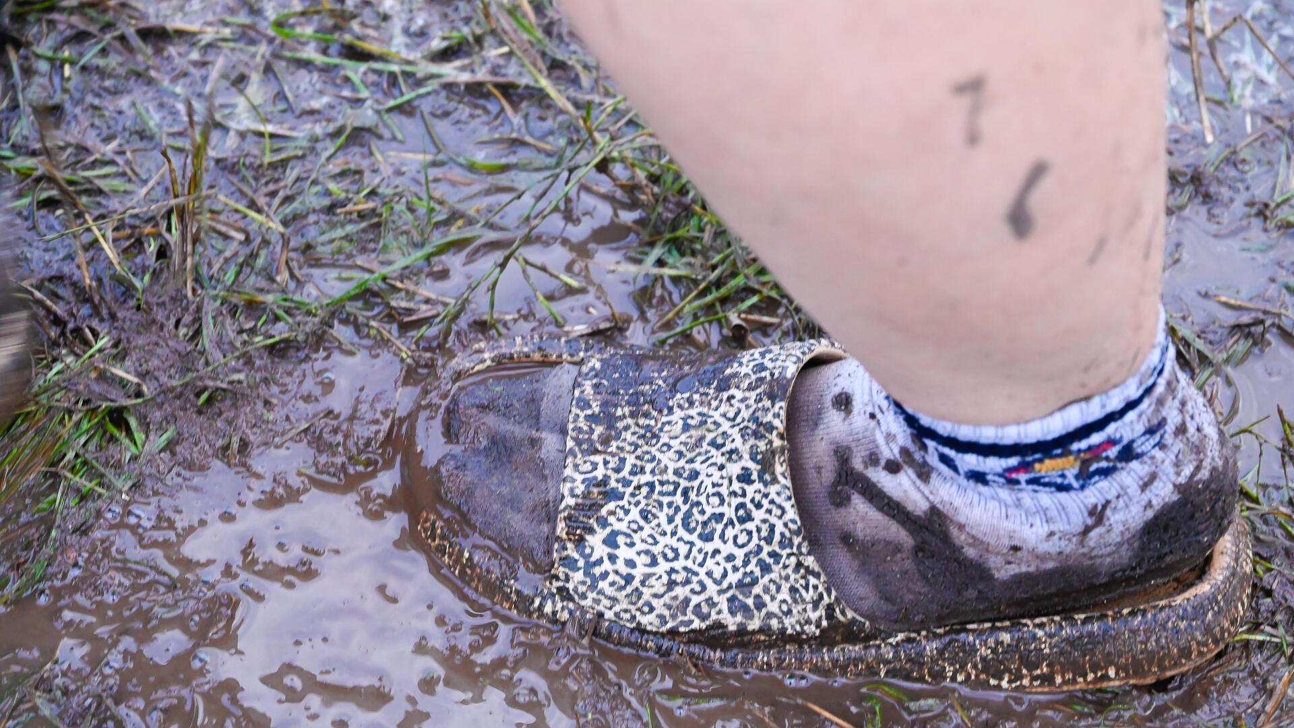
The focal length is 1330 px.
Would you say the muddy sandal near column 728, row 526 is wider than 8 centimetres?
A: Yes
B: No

A

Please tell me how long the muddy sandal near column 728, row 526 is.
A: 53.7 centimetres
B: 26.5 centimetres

B

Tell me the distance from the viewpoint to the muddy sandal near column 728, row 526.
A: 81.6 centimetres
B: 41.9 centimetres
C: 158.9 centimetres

B

